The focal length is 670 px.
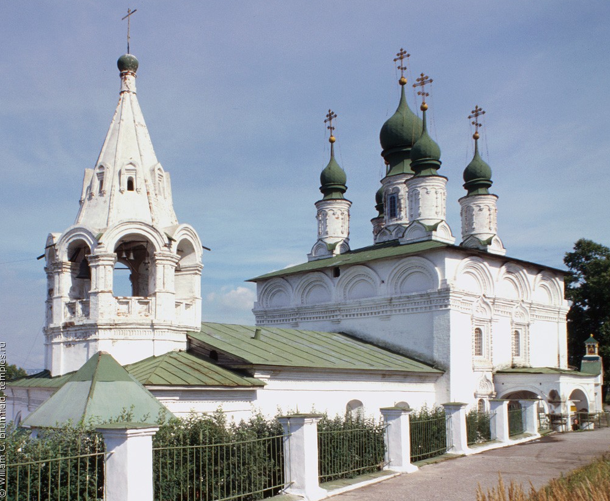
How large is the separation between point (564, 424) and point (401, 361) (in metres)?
4.97

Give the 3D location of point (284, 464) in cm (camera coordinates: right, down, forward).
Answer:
(-25, 265, 829)

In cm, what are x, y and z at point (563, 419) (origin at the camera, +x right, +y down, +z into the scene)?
(674, 440, 1748)

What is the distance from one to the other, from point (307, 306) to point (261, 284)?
7.52 ft

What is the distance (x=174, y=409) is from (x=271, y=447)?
2.76 metres

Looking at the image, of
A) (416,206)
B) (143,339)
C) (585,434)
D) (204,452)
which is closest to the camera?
(204,452)

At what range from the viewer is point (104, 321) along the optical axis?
1140 cm

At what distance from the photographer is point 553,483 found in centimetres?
472

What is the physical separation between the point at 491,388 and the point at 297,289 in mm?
6424

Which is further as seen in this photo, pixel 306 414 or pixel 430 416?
pixel 430 416

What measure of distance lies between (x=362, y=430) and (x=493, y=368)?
9.64m

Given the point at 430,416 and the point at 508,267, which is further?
the point at 508,267

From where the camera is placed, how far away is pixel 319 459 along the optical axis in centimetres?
891

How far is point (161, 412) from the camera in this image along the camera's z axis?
25.9 ft

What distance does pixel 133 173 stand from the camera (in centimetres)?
1239

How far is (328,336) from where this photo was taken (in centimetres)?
1726

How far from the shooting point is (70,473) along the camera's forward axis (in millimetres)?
6007

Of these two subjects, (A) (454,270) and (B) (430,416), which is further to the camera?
(A) (454,270)

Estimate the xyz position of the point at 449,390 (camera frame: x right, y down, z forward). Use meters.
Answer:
(3.60, 3.49, 16.69)

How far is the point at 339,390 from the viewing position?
45.1 ft

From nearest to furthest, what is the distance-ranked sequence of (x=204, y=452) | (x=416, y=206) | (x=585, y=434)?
1. (x=204, y=452)
2. (x=585, y=434)
3. (x=416, y=206)

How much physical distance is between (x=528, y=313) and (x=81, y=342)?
532 inches

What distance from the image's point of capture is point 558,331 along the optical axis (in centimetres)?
2164
